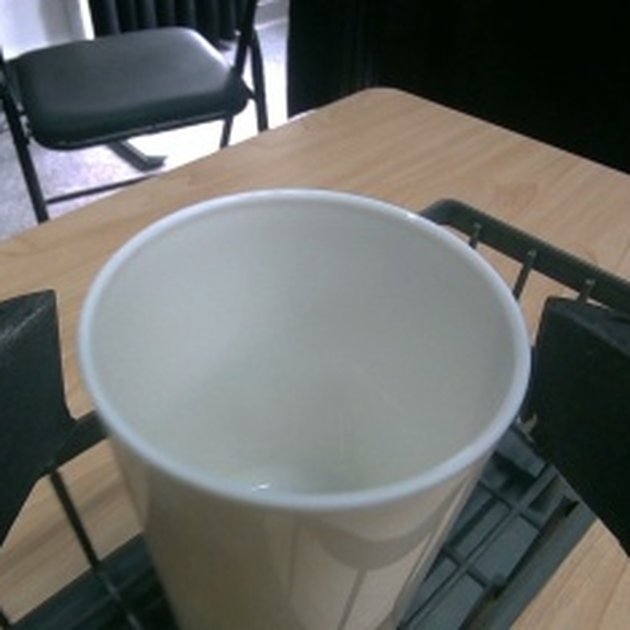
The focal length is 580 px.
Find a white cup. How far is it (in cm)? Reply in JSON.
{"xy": [306, 341], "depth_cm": 13.9}
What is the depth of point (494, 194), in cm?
39.7
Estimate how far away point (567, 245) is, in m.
0.353
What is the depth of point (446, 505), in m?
0.082
